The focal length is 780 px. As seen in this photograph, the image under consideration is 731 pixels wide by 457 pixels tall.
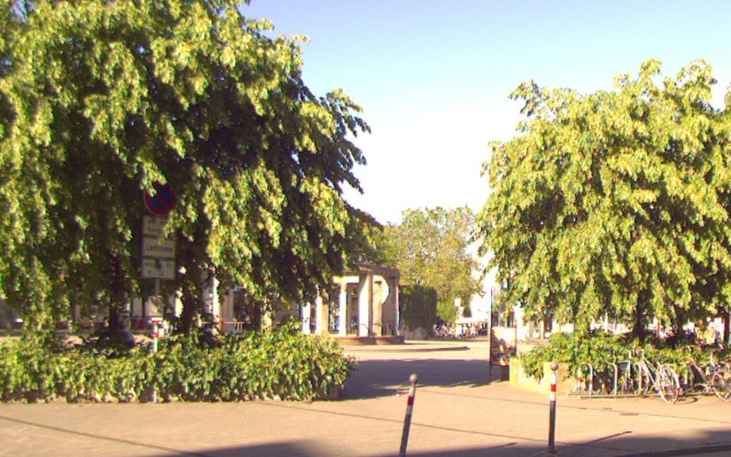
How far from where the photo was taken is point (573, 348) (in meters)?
15.5

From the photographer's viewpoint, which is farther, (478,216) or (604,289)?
(478,216)

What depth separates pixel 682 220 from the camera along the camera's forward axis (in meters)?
16.1

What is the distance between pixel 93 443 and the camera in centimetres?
917

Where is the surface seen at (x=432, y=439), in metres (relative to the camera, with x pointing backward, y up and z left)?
(-9.77, -2.58, -0.86)

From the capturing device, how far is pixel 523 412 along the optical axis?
12.1 m

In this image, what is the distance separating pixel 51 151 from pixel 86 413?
3880 millimetres

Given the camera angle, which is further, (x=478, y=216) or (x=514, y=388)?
(x=478, y=216)

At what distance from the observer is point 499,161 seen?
18338 mm

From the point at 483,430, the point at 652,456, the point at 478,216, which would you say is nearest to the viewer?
the point at 652,456

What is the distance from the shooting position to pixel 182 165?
13784 millimetres

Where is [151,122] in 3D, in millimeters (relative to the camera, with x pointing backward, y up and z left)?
(-13306, 1614, 3423)

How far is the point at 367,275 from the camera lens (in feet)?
115

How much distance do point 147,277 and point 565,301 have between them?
331 inches

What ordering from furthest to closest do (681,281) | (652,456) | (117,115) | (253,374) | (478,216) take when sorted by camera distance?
(478,216) > (681,281) > (253,374) > (117,115) > (652,456)

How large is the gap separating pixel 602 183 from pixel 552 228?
1645mm

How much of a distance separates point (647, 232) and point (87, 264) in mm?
10670

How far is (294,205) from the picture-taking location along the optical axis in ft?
47.5

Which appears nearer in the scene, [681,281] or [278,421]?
[278,421]

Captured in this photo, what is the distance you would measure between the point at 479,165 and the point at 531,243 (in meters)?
2.81

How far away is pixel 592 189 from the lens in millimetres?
16265

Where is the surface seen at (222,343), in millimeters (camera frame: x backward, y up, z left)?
(-14264, -2011, 2539)

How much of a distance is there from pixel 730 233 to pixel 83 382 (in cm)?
1249
